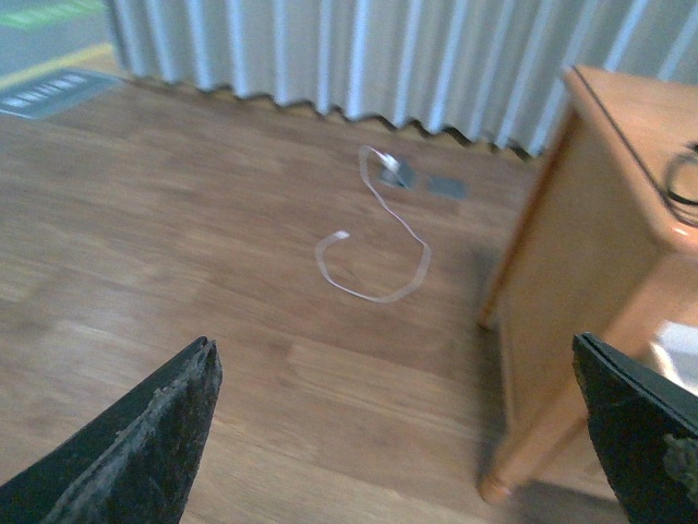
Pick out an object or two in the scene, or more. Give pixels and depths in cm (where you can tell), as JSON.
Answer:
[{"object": "thin white cable", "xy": [423, 260]}, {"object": "curtain", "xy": [328, 45], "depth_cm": 160.8}, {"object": "wooden floor", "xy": [165, 218], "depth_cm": 115.0}]

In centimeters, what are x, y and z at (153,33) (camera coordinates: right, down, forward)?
(-78.8, -94.7, 174.1)

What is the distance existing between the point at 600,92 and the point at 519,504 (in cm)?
59.4

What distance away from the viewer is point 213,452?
678 mm

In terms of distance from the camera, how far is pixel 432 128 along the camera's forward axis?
1.73m

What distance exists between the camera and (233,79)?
1763 millimetres

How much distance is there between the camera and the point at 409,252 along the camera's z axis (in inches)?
44.60

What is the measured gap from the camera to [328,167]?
1464mm

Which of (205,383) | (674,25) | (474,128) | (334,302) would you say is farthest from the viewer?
(474,128)

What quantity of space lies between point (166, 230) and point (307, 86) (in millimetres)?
947

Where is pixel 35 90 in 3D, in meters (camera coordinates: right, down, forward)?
(-1.273, -0.723, 1.753)

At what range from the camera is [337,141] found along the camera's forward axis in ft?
5.37

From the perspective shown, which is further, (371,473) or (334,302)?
(334,302)

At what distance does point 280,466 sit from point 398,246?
0.65m

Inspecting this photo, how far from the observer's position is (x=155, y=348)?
823 millimetres

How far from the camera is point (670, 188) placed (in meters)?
0.34

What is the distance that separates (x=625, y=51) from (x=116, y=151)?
67.46 inches

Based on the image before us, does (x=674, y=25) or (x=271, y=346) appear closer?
(x=271, y=346)
